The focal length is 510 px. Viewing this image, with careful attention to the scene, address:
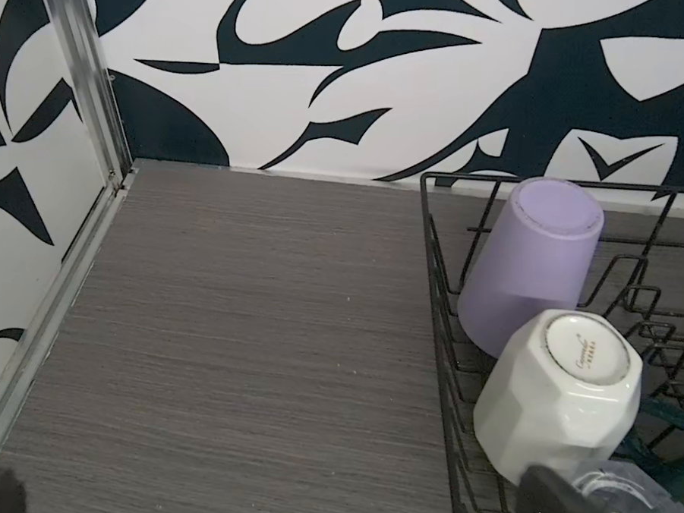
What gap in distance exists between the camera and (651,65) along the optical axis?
542mm

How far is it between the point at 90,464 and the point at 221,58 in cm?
38.9

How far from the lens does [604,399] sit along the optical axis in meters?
0.31

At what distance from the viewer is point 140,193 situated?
56.1 cm

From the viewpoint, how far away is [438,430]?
435 millimetres

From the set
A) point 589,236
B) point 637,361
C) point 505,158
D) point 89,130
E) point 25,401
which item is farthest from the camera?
point 505,158

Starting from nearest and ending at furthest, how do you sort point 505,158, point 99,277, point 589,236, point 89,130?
point 589,236 → point 99,277 → point 89,130 → point 505,158

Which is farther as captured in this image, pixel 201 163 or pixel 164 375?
pixel 201 163

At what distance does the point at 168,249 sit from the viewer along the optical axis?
516 millimetres

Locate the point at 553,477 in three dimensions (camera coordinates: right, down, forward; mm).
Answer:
(32, 32, 90)

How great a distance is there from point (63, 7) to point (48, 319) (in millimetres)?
294

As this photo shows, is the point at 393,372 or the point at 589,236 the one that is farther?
the point at 393,372

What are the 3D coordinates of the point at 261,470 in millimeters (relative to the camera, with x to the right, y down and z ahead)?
(-64, 151, 395)

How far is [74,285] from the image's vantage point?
483mm

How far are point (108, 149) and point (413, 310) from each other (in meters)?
0.40

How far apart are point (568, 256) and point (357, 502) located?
0.22 metres

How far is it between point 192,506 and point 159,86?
41.0cm

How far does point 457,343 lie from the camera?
1.585ft

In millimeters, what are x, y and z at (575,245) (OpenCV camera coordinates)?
(148, -9, 362)

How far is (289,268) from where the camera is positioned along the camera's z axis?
1.707 ft

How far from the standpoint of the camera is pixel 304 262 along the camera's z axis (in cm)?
52.8

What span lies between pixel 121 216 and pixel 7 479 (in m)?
0.49

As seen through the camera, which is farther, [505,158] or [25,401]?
[505,158]
